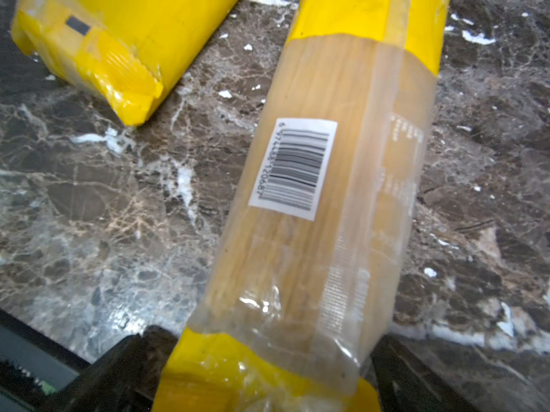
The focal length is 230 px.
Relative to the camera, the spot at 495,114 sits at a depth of 14.7cm.
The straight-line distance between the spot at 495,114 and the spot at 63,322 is 24.6cm.
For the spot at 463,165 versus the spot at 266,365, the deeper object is the spot at 463,165.
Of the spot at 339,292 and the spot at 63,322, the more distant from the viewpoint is the spot at 63,322.
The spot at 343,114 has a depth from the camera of 9.5cm.
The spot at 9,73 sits 11.9cm from the camera.
